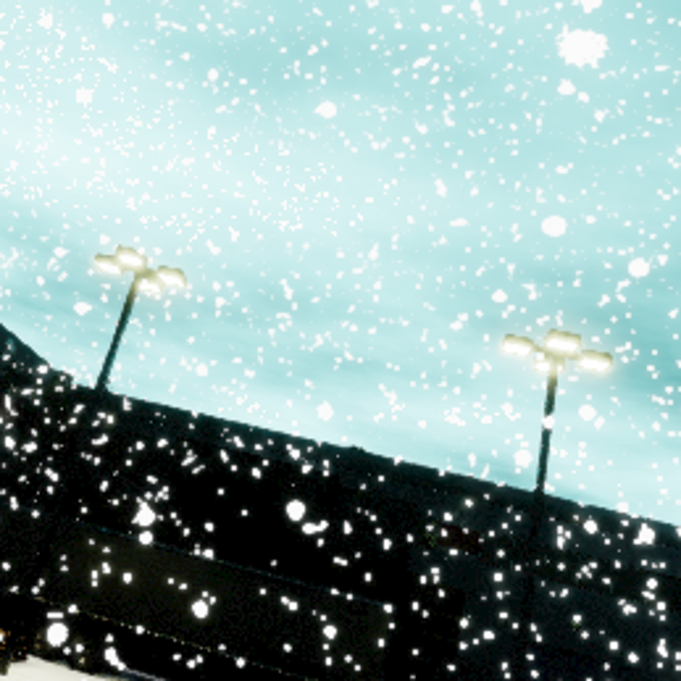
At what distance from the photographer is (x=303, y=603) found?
27.5 metres

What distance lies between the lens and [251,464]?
3333 cm

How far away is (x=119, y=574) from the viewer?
2797cm

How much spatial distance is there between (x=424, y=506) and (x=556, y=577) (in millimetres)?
6646

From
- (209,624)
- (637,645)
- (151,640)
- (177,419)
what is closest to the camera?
(151,640)

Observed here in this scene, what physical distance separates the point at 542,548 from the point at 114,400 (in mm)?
22775

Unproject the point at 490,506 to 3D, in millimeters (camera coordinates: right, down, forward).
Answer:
(7051, 7637, 43453)

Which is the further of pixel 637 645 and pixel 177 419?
pixel 177 419

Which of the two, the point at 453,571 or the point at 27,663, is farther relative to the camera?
the point at 453,571

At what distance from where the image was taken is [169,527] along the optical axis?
3300 cm

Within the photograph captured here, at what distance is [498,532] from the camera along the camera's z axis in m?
43.1

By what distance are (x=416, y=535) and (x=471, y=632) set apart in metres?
4.76

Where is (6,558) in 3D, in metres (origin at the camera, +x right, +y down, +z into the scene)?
(-11.09, 6.98, 28.24)

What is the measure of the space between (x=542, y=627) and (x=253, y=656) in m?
19.0

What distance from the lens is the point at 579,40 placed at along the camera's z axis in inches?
110

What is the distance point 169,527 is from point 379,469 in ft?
45.3

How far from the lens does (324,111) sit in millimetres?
5011

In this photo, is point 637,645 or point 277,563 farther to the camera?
point 637,645

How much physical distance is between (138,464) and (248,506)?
239 inches

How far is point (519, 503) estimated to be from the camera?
43225mm

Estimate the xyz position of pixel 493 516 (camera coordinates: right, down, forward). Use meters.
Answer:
(7.13, 8.09, 43.28)

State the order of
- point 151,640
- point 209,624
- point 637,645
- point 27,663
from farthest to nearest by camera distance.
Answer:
point 637,645, point 209,624, point 151,640, point 27,663

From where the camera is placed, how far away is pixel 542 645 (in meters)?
41.9
